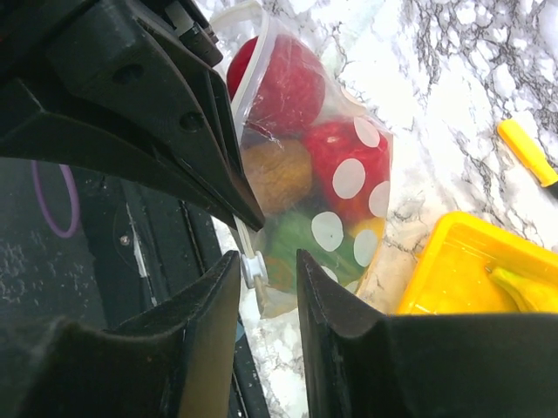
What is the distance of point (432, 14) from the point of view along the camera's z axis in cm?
40.1

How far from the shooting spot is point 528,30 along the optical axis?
15.24 inches

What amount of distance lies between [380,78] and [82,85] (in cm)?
38.0

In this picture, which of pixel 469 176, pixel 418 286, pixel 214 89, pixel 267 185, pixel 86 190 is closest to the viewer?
pixel 214 89

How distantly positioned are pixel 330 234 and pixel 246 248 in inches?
3.21

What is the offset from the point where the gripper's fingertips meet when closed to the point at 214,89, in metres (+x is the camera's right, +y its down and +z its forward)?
(-0.025, -0.076, 0.009)

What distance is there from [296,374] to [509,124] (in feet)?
1.168

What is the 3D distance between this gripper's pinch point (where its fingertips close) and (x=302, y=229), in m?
0.081

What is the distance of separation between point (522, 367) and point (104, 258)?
44.7cm

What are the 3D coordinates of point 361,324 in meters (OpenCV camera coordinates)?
(0.016, 0.023, 0.070)

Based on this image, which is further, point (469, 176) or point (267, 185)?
point (469, 176)

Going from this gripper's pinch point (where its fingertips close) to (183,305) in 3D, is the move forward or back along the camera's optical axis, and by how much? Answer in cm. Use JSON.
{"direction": "back", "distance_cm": 6.4}

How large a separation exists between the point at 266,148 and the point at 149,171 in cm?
9.2

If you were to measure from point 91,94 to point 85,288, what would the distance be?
39.4 cm

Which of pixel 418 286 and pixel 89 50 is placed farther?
pixel 418 286

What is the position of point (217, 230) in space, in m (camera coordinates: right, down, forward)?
(-0.075, 0.023, 0.401)

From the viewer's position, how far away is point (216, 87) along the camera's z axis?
0.160 meters

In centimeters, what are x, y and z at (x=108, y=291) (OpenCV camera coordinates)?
(-20.5, 9.6, 40.3)

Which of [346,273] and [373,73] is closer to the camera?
[346,273]

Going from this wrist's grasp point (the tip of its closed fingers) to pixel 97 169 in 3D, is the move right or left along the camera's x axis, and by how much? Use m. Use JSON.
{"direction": "left", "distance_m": 0.055}

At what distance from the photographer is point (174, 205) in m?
0.410

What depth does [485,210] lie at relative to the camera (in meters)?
0.369

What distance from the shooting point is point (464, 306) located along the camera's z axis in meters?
0.357

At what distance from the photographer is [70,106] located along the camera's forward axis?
0.289 ft

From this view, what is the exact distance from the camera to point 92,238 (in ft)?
1.353

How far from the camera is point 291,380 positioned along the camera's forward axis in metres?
0.371

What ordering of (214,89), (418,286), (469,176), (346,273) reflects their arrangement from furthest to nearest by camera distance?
(469,176) > (418,286) > (346,273) > (214,89)
